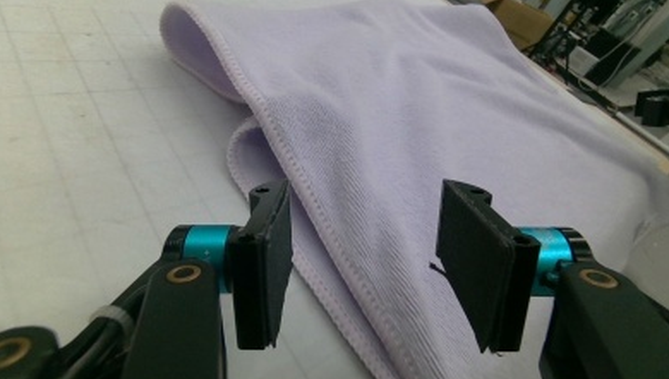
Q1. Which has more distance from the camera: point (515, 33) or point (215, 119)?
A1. Of point (215, 119) and point (515, 33), the camera is farther from point (515, 33).

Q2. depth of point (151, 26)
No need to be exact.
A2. Point (151, 26) appears at a camera distance of 21 centimeters.

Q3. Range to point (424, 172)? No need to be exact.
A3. The picture puts point (424, 172) at a depth of 20 centimeters.

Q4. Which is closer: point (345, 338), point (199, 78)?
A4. Weighing point (345, 338) against point (199, 78) for camera distance, the nearer is point (345, 338).

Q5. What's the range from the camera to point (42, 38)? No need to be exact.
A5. The estimated depth of point (42, 38) from the camera is 17 centimeters.

